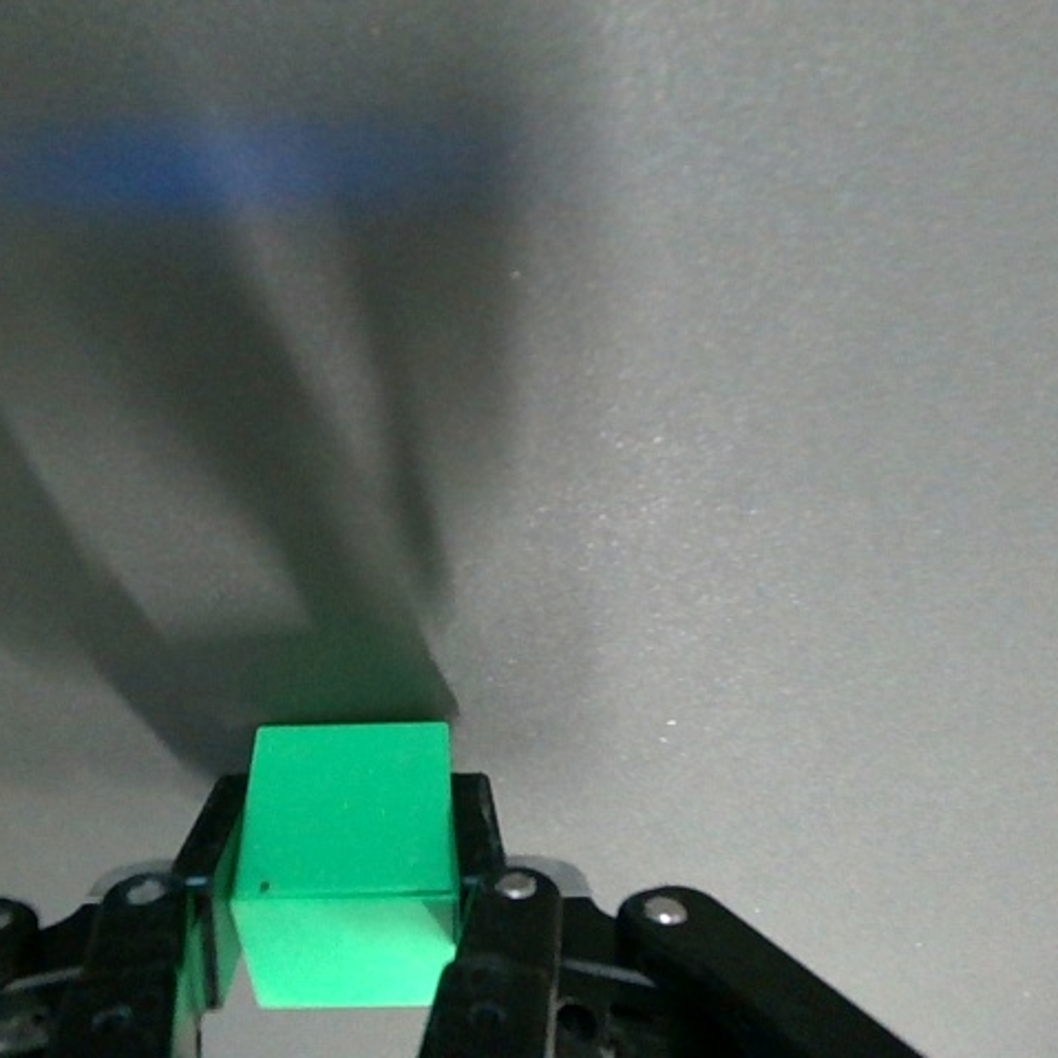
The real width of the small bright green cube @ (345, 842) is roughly 3.6 centimetres.
